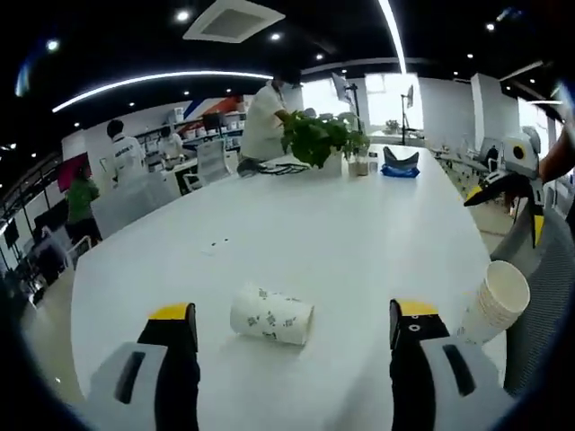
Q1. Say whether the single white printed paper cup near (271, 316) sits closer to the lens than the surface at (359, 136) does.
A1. Yes.

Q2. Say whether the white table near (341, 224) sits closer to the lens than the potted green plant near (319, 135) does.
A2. Yes.

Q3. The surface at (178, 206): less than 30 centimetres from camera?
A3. No.

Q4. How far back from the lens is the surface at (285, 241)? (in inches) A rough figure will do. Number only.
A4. 16

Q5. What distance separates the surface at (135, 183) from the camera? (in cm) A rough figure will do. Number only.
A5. 69

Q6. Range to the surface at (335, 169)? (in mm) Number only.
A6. 818

